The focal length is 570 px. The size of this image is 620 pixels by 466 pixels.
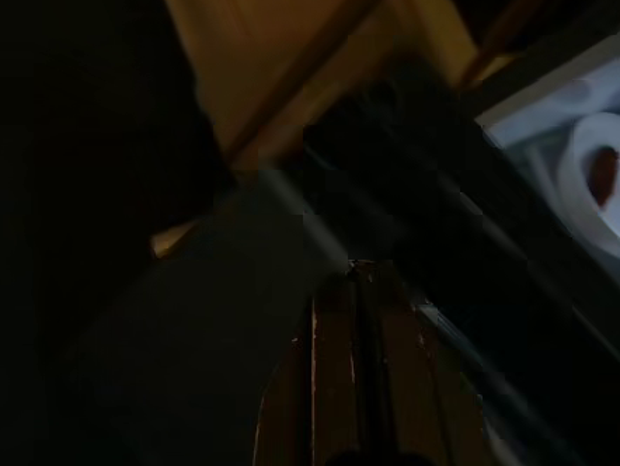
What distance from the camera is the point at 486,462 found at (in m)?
0.07

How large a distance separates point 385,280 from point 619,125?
0.53 meters

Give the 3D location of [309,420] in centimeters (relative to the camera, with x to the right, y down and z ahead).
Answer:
(0.0, 2.4, 7.4)

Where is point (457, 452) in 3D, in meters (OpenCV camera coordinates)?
(0.018, 0.026, 0.070)

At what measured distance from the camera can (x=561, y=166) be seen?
51.4cm

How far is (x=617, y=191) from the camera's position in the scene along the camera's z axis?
1.712 feet

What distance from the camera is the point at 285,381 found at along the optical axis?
0.263 ft

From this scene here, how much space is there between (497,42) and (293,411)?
124.3 centimetres

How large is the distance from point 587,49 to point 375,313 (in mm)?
348

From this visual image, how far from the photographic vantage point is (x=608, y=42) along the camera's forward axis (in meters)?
0.35

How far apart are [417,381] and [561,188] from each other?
1.600 feet

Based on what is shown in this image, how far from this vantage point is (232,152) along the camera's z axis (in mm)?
1101

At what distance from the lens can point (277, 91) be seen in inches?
38.04

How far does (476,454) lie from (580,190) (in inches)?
18.79

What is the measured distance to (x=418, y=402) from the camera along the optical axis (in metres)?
0.07

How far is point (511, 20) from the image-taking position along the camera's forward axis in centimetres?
110.9

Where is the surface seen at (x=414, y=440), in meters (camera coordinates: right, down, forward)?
(0.013, 0.025, 0.070)
